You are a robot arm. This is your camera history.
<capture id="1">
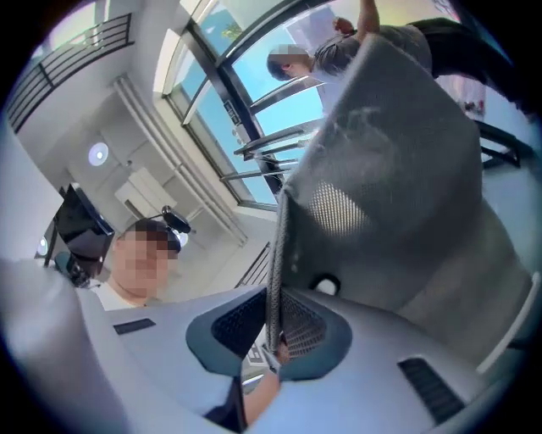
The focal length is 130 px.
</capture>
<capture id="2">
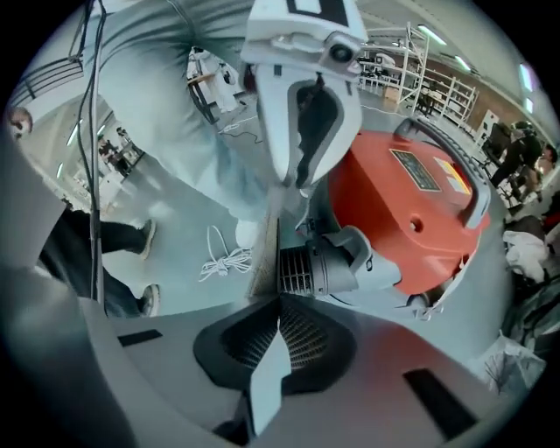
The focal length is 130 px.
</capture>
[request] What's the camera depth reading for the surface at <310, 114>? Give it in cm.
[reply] Approx. 12.0 centimetres
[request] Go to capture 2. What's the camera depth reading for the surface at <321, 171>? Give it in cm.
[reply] Approx. 11.5 centimetres
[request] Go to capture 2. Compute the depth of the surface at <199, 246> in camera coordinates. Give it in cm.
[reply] Approx. 64.0 centimetres
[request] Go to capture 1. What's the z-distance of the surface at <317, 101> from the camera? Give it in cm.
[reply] Approx. 91.5 centimetres
